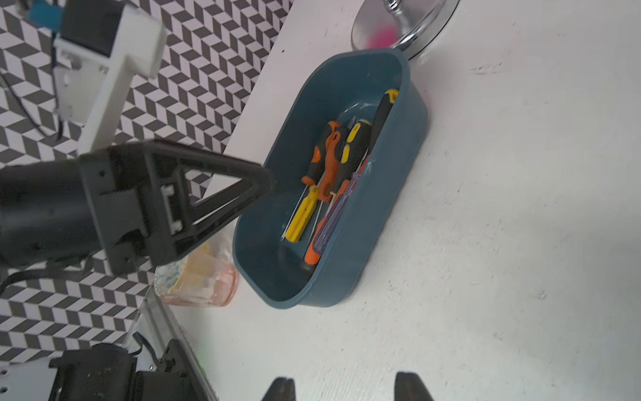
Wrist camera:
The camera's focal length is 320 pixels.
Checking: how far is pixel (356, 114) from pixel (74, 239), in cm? 29.5 centimeters.
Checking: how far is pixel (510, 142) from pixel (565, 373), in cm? 15.0 centimeters.
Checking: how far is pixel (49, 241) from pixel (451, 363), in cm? 26.0 centimeters.
